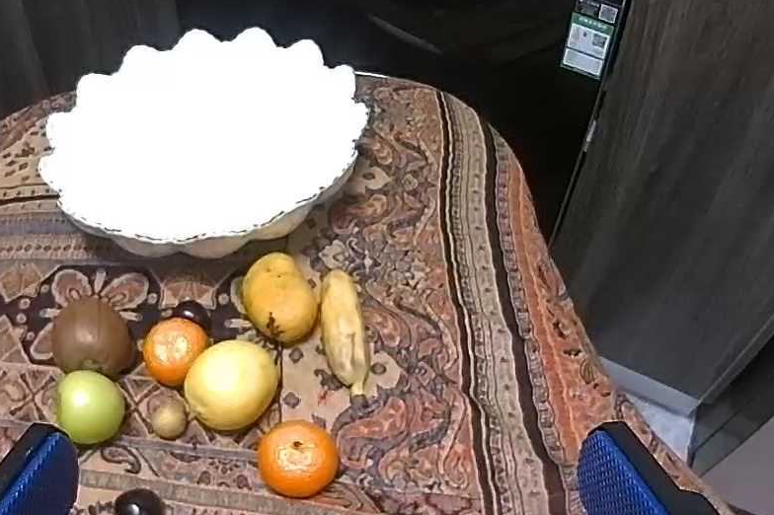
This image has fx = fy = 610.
Input: Which side of the small dark fruit at (136, 509) needs a block so the mango can't slide sideways into it, left or right, from the camera's view?
Options: right | left
Output: right
Input: Reading this photo right to left, which comes first, the mango or the green apple?
Options: the green apple | the mango
Output: the mango
Input: Suppose the image is cut down the middle and the two halves trade places. Would the green apple then sit in the right-hand half?
Options: no | yes
Output: yes
Input: Working up from the photo's lower edge, would the mango be met sooner than the green apple?
Options: no | yes
Output: no
Input: Imagine showing someone this image flipped left-to-right; which object would they see farther left, the kiwi or the pale banana-like fruit at (345, 328)?
Options: the kiwi | the pale banana-like fruit
Output: the pale banana-like fruit
